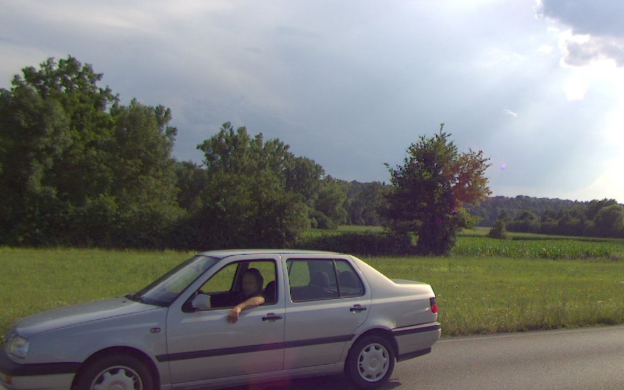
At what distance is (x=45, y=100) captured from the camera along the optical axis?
4018cm

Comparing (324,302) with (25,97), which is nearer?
(324,302)

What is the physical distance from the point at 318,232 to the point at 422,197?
8993 mm

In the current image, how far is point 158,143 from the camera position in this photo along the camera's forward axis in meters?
43.2

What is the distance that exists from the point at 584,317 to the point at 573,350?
420cm

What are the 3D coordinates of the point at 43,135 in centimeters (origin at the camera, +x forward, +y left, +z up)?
(3960, 1639, 340)

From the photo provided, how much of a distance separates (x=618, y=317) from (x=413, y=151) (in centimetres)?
3238

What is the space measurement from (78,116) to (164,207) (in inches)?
738

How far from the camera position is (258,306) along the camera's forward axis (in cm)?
551

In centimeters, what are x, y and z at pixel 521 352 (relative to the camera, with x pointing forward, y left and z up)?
(773, -296, -213)

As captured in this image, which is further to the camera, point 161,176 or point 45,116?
point 161,176

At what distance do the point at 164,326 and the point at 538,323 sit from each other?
8068 millimetres

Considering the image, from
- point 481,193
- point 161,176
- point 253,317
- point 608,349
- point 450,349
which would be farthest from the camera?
point 161,176

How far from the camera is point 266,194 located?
4060cm

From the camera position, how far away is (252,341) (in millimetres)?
5608

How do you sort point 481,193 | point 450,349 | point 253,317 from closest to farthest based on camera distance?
point 253,317 < point 450,349 < point 481,193

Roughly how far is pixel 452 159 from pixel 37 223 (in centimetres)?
2766

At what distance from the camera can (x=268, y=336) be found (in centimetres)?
547

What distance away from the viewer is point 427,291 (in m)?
6.40

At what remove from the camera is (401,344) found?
19.8 feet

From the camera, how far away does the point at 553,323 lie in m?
10.7

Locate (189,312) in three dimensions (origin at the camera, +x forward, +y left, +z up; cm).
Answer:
(544, 110, -104)

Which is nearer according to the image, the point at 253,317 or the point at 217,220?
the point at 253,317
